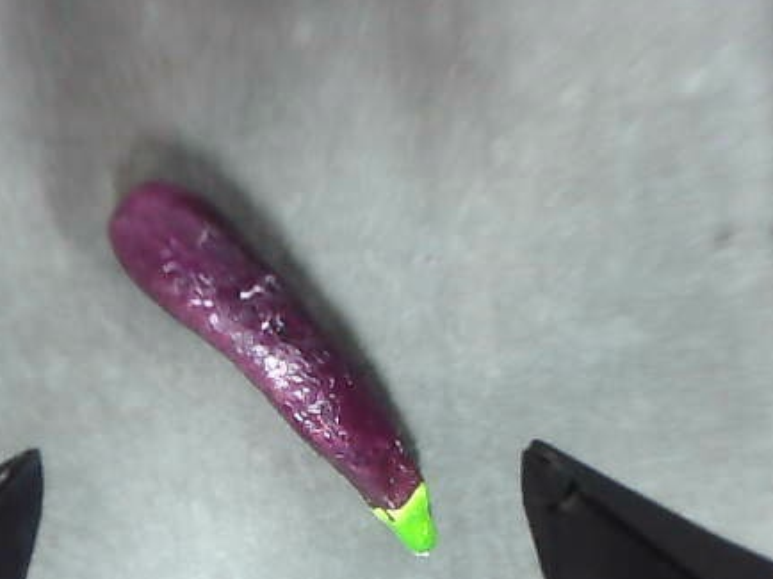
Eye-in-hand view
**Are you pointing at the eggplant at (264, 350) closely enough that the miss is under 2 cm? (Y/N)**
N.

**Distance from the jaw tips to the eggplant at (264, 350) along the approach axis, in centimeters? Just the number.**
13.4

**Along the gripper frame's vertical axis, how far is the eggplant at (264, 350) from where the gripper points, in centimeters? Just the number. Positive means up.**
-3.7

